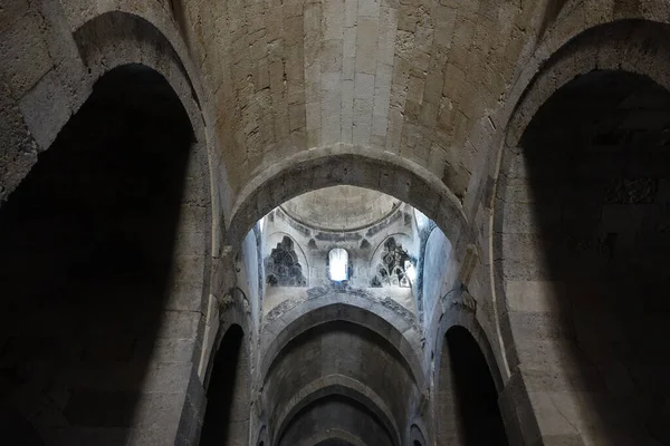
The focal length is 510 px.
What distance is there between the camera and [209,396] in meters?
7.30

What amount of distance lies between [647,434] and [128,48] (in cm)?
440

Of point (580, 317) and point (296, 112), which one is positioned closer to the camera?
point (580, 317)

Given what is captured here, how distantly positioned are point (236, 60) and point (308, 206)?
22.0 ft

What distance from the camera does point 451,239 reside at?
18.6 feet

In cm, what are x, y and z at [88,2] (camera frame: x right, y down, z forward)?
(-103, -92, 215)

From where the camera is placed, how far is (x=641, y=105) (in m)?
3.90

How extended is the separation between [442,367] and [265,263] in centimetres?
381

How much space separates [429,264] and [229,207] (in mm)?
4350

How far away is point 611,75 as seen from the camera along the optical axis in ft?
11.3

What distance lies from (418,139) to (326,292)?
5.23 metres

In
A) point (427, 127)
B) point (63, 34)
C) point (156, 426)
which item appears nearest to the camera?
point (63, 34)

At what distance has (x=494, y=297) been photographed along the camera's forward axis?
448 cm

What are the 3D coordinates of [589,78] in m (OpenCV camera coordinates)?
(1.70, -0.97, 3.45)

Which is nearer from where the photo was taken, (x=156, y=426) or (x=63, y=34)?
(x=63, y=34)

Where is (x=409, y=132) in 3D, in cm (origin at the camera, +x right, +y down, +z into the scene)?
(75, -92, 519)

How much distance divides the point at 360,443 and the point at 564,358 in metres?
10.4

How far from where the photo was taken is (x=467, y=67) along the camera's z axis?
438cm

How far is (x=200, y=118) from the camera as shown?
3973mm

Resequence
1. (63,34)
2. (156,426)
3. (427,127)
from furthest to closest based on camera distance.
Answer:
(427,127), (156,426), (63,34)

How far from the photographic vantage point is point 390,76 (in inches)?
190

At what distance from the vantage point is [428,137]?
5129 mm

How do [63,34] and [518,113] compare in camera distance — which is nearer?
[63,34]
